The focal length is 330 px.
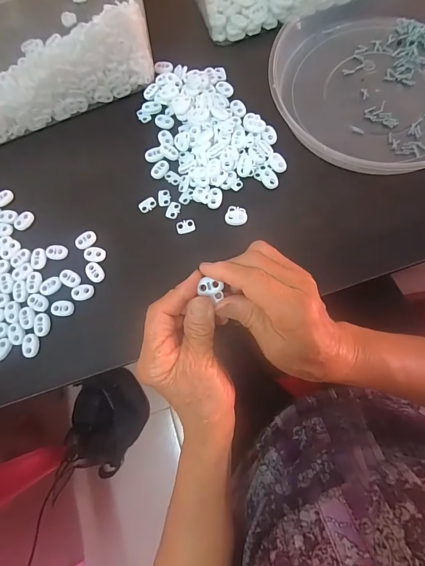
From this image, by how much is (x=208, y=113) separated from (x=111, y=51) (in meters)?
0.114

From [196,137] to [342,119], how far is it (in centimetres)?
16.3

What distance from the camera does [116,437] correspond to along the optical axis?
3.261 ft

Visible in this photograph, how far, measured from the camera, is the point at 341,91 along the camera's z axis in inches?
14.07

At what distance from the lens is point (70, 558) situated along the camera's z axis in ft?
2.981

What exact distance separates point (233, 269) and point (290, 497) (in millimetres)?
217

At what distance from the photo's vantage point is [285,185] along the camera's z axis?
1.103 feet

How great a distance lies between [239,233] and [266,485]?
0.256 m

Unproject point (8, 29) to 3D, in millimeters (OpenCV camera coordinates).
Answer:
(-251, -313, 393)

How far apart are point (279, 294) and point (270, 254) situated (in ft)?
0.148

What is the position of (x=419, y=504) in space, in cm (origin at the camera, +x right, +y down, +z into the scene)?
(13.6, 14.5, 21.7)

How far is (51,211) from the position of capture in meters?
0.352

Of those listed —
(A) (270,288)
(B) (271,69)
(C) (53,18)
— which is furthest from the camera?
(C) (53,18)

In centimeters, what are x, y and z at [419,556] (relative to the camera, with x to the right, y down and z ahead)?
(12.2, 16.0, 19.6)

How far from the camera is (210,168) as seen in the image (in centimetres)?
33.6

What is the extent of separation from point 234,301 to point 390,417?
0.219 metres

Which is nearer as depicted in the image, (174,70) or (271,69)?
(271,69)

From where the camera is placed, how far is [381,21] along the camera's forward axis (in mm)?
368

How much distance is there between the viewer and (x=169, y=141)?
0.356m

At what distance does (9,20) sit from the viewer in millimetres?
389

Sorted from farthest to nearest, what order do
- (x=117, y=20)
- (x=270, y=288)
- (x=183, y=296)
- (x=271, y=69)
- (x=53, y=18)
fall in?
1. (x=53, y=18)
2. (x=271, y=69)
3. (x=117, y=20)
4. (x=183, y=296)
5. (x=270, y=288)
